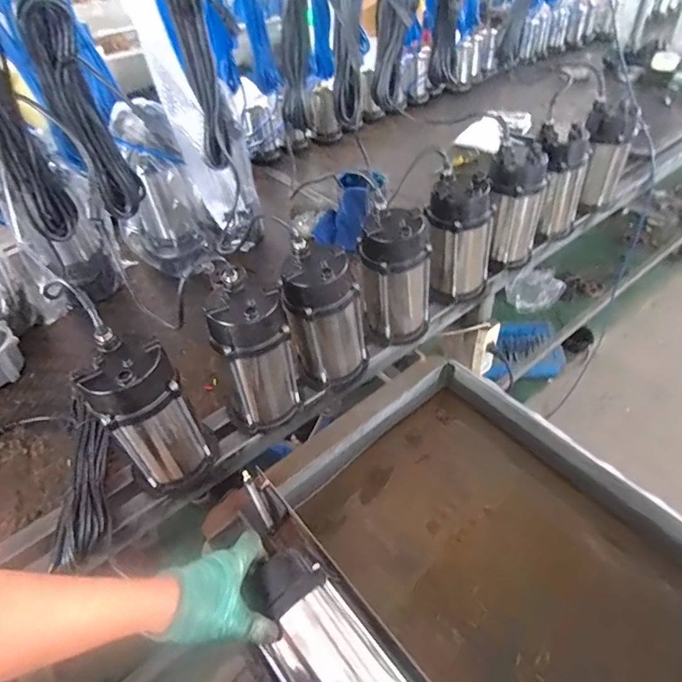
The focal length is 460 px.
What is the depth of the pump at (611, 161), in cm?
121.8
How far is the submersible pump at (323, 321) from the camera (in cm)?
82.5
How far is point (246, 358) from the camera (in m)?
0.719
